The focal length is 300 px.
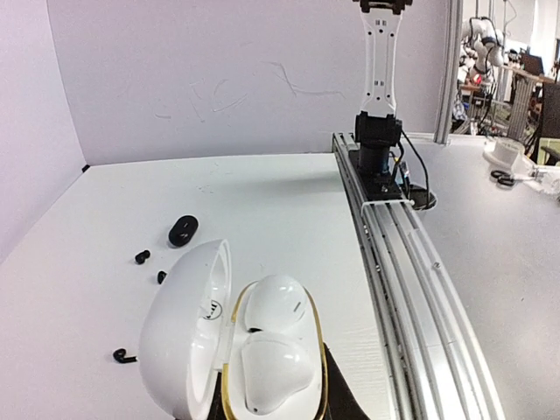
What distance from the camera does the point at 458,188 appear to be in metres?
0.54

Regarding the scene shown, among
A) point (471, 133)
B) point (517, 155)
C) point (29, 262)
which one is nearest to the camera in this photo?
point (29, 262)

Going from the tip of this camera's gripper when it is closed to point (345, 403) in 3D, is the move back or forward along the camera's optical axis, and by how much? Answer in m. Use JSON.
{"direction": "back", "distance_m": 0.035}

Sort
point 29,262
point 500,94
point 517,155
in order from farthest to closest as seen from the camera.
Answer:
point 500,94 → point 517,155 → point 29,262

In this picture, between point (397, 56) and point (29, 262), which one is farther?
point (397, 56)

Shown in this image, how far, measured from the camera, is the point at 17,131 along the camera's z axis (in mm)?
512

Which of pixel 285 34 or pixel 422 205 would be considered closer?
pixel 422 205

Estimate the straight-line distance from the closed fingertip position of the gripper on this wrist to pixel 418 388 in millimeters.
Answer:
254

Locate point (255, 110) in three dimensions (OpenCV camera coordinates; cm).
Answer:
(-4.0, -23.6, 72.3)

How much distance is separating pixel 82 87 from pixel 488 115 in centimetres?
297.3

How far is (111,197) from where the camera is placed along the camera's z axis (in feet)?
2.03

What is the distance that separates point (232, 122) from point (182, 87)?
0.525ft

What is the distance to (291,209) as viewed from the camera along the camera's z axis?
0.54 meters

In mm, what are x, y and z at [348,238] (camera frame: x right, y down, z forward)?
(122, 53, 460)

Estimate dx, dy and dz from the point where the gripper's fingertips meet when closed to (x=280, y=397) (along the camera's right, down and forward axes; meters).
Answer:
(0.002, -0.013, -0.041)

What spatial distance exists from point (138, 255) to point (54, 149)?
0.50 metres

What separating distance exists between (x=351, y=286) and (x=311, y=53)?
20.89 inches

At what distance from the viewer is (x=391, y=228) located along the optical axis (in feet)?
1.49

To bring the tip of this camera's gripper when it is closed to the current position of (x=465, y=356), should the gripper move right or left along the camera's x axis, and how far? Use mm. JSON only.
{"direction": "right", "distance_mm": 218}

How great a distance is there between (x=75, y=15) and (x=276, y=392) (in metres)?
0.91

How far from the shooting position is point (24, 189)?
1.797 feet

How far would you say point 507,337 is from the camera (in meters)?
0.27

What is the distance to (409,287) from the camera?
0.35 m

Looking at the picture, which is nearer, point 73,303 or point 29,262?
point 73,303

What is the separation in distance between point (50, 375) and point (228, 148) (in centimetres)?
65.9

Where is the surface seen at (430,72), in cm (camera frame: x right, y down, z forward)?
(40.5, -33.9, 63.7)

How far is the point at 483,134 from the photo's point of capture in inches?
88.49
